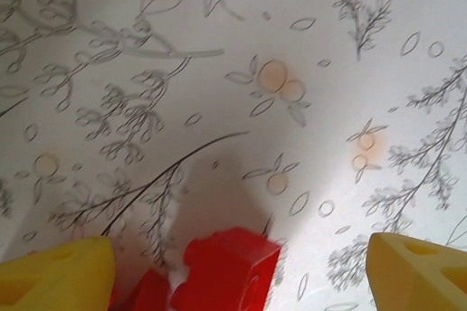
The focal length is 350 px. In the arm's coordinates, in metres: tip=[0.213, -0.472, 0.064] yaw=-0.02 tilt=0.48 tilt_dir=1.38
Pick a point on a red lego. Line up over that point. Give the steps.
Red lego: at (219, 302)
Going straight down, the gripper lands at: (229, 211)
Offset right in the picture ≈ -0.006 m
Offset up in the picture ≈ -0.022 m
Picture right, in the arm's axes = (cos(yaw), sin(yaw)) = (cos(-0.02), sin(-0.02)) = (1.000, -0.020)
Picture up, in the arm's axes = (-sin(yaw), cos(yaw)) = (0.020, 1.000)
Move = offset right * picture right + offset up * picture up = -0.006 * (1.000, -0.020) + (-0.022) * (0.020, 1.000) = (-0.006, -0.022) m
Target = tip + move = (0.213, -0.472) + (-0.006, -0.022) = (0.207, -0.494) m
Distance to move = sqrt((-0.006)^2 + (-0.022)^2) = 0.023 m
Lined up before the move (within 0.02 m)? 0.023 >= 0.02, so no
